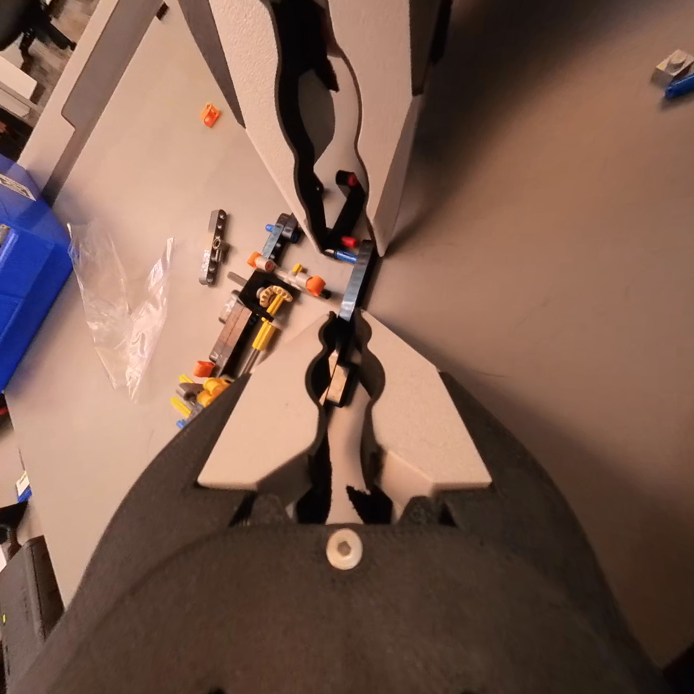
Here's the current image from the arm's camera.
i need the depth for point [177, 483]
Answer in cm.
6 cm

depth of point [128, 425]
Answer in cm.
22 cm

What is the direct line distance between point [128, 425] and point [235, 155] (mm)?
218 mm

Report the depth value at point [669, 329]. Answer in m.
0.10 m

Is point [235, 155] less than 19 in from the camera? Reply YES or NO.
YES

